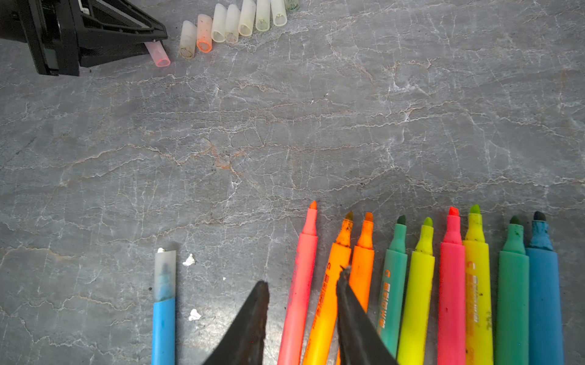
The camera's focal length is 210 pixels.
<question>Left of the end effector or right of it, where's the blue pen at pixel (545, 325)?</question>
<answer>right</answer>
<question>how much left or right till im lined up with the orange pen at pixel (326, 314)</question>
<answer>right: 2.0 centimetres</answer>
<question>Depth of the blue pen at pixel (545, 325) from the viewer?</question>
<answer>approximately 13.0 centimetres</answer>
<question>How far does the arm still need to advance before the fingertips are even with the pink pen at pixel (452, 269)?</question>
<answer>approximately 3.8 centimetres</answer>
<question>How far must you still advance to be level with the orange pen at pixel (326, 314)?</question>
<answer>approximately 2.8 centimetres</answer>
